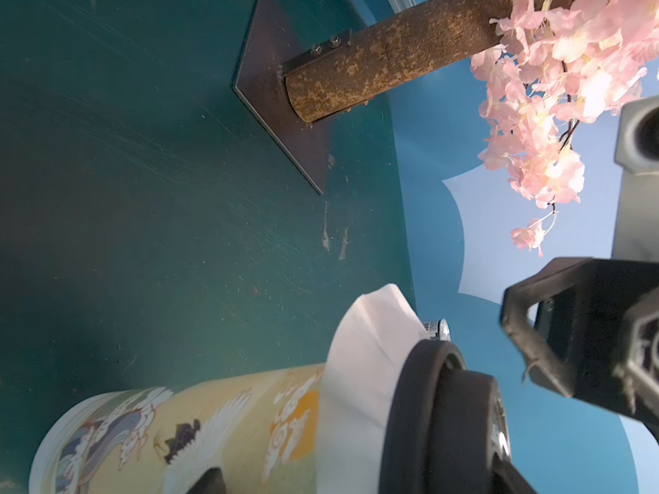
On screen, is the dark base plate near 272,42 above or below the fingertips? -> above
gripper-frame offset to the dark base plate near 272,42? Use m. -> left: 0.079 m; up: 0.102 m; forward: 0.316 m
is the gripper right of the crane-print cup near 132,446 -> yes
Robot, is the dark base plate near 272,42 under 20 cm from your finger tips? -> no
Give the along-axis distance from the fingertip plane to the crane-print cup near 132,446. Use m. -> 0.025 m
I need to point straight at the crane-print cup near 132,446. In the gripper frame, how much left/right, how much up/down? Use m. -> left: 0.082 m; down: 0.029 m
